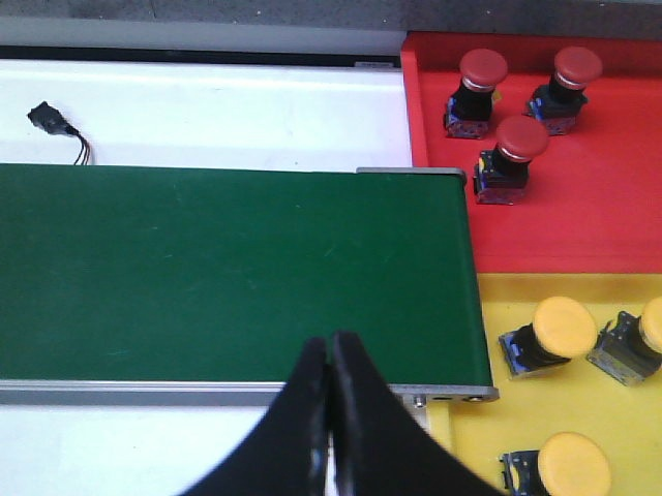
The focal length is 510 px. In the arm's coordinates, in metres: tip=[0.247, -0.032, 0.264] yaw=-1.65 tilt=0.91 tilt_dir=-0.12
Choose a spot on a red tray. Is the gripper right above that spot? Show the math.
Red tray: pixel (610, 197)
Going straight down, the gripper lands at: (323, 474)
Gap right in the picture ~ 0.248 m
Gap up in the picture ~ 0.220 m
Picture right, in the arm's axes = (cos(yaw), sin(yaw)) = (cos(-1.65), sin(-1.65)) = (-0.079, -0.997)
Picture up, in the arm's axes = (-sin(yaw), cos(yaw)) = (0.997, -0.079)
Move = gap right * picture right + gap up * picture up = 0.248 * (-0.079, -0.997) + 0.220 * (0.997, -0.079) = (0.200, -0.265) m
Target = tip + move = (0.247, -0.032) + (0.200, -0.265) = (0.447, -0.297) m
Distance to move = sqrt(0.200**2 + (-0.265)**2) = 0.332 m
Lined up (within 0.02 m)? 0.332 >= 0.02, so no
